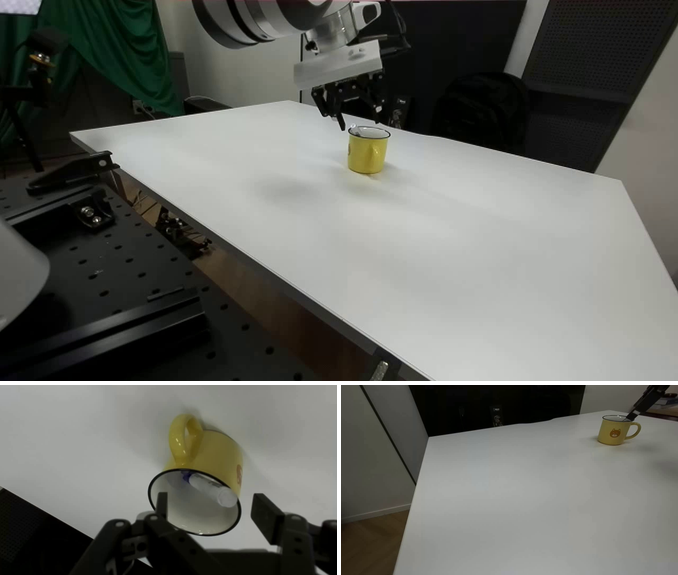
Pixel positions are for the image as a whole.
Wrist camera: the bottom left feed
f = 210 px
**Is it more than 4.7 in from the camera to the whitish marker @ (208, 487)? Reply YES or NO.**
YES

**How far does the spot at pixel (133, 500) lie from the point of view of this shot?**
15.5 in from the camera.

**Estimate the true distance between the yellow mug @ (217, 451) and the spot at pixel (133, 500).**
I get 8.9 in.

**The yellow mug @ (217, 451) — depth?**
The yellow mug @ (217, 451) sits about 8.3 in away.

